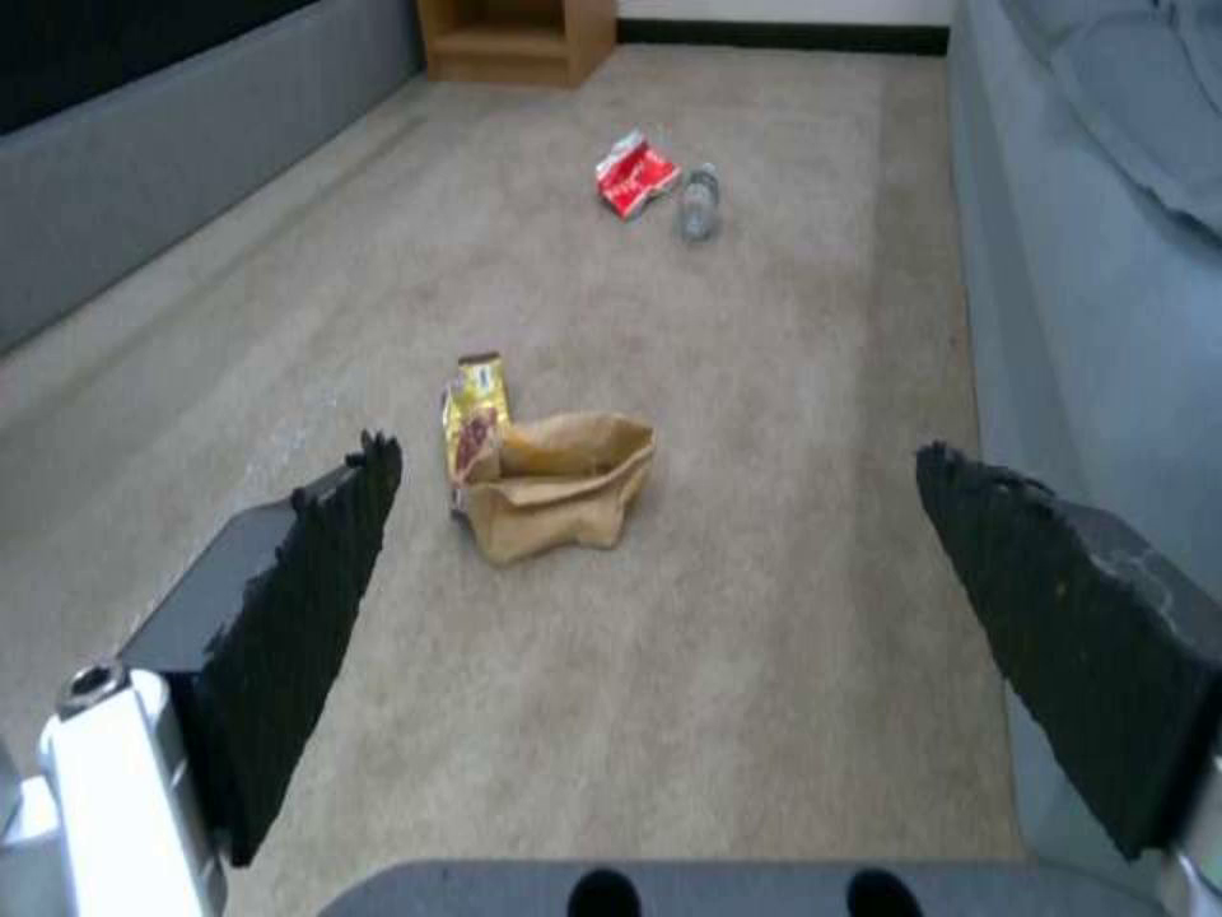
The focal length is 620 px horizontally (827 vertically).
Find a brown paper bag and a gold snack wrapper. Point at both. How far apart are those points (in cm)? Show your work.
Brown paper bag: at (558, 479), depth ~ 59.5 cm
Gold snack wrapper: at (472, 399), depth ~ 70.9 cm
Offset across the image ~ 12.6 cm
Depth offset = 70.9 - 59.5 = 11.4 cm
Distance = sqrt(offset across the image**2 + depth offset**2) = sqrt(12.6**2 + 11.4**2) = 17.0 cm
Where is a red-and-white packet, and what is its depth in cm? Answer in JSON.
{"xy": [634, 173], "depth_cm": 106.8}
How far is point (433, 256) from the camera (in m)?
0.98
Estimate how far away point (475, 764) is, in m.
0.47
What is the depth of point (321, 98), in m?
1.31
